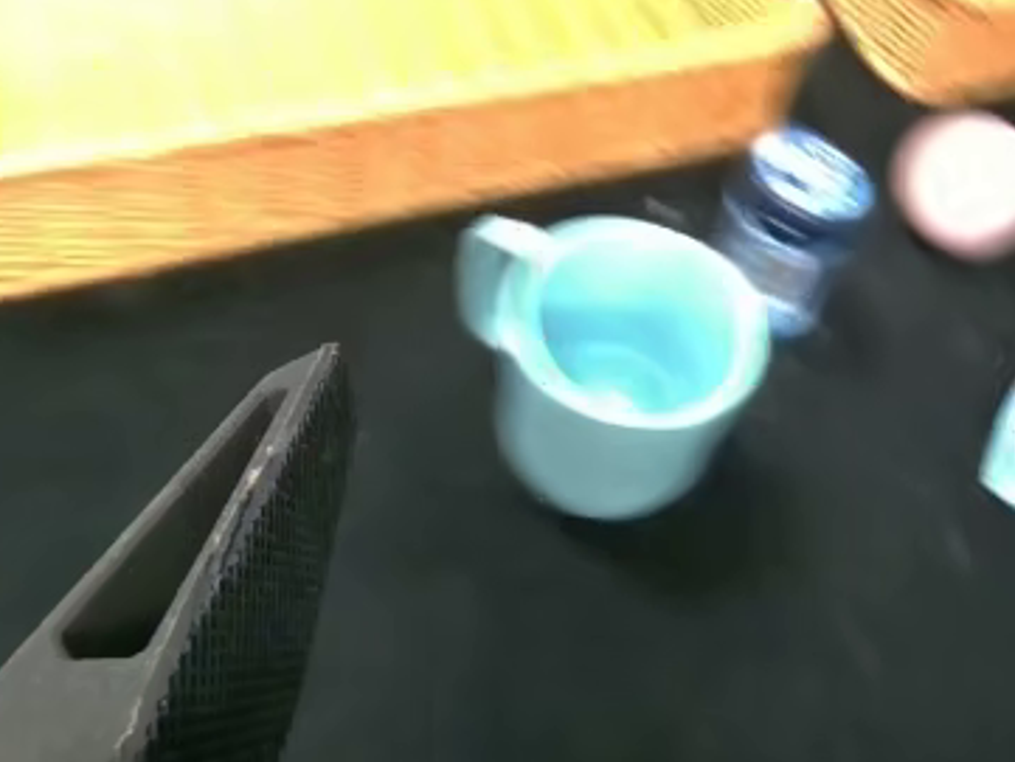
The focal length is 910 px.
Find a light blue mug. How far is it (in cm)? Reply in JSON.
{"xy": [617, 310], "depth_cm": 34.1}
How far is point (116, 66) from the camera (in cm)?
41.8
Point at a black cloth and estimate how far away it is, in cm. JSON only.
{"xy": [774, 687], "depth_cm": 32.8}
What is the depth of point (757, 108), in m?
0.454
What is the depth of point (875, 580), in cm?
35.6
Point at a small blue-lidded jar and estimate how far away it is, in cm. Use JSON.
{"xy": [797, 201], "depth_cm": 34.4}
